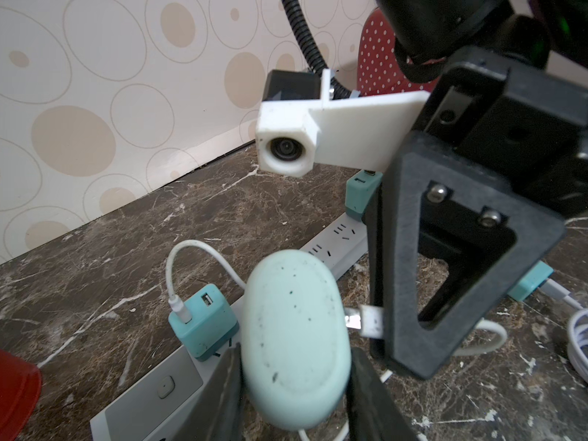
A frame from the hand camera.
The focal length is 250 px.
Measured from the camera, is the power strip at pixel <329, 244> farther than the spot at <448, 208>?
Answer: yes
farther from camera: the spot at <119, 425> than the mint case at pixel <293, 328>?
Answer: yes
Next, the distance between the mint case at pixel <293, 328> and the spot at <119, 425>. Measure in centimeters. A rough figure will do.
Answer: ~19 cm
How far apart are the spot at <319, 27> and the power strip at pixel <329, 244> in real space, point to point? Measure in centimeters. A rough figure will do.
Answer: ~56 cm
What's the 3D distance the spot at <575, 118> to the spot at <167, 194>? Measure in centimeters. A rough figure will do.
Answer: ~48 cm
